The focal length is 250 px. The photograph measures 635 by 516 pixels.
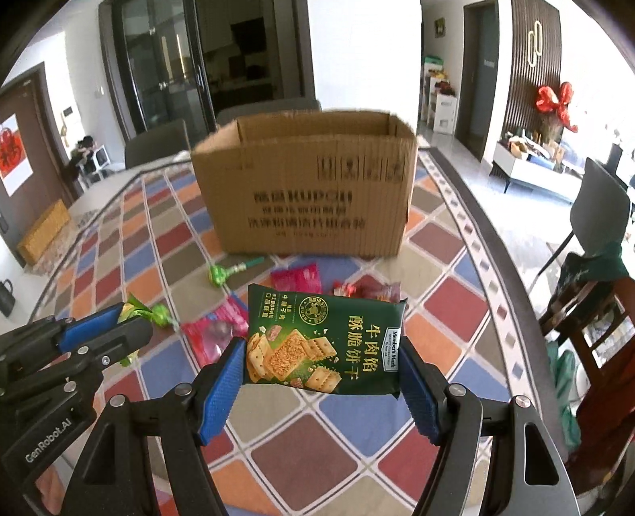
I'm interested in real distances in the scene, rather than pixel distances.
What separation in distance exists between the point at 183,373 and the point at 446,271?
328 millimetres

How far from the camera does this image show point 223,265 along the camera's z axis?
1.044ft

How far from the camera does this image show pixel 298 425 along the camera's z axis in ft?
0.577

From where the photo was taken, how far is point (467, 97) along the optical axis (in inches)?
92.00

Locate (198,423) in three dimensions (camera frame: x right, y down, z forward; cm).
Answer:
(-3.6, 4.9, 5.5)

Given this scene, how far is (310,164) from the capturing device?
221 millimetres

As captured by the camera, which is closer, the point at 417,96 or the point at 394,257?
the point at 394,257

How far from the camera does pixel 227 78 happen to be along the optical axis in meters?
2.723

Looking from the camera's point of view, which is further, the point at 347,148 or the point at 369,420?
the point at 347,148

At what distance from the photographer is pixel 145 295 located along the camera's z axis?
29.1 cm

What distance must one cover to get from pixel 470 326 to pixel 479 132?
3202mm

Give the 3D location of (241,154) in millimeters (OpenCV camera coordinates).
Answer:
(-73, -101, 218)

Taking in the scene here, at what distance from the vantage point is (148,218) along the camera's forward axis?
441 mm

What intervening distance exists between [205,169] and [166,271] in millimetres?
179

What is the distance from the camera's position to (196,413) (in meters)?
0.060

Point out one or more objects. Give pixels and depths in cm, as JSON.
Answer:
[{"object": "open cardboard box", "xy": [308, 197], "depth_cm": 24.8}, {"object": "big dark green cracker pack", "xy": [322, 343], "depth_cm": 10.4}]

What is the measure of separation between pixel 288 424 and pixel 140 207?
58.2cm
